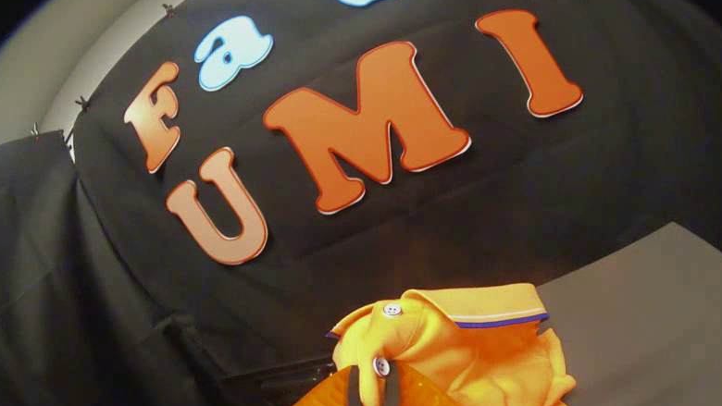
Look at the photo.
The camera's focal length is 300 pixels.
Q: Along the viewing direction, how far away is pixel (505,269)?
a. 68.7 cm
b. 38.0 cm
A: a.
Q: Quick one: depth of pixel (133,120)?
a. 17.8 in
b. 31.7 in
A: b.
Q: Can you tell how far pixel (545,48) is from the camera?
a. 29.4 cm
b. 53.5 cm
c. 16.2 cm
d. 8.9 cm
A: b.
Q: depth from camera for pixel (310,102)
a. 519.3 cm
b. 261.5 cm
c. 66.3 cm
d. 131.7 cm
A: c.
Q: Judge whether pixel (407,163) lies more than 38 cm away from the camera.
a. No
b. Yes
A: b.
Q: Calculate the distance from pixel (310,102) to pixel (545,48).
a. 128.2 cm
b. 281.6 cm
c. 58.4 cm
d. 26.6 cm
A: c.
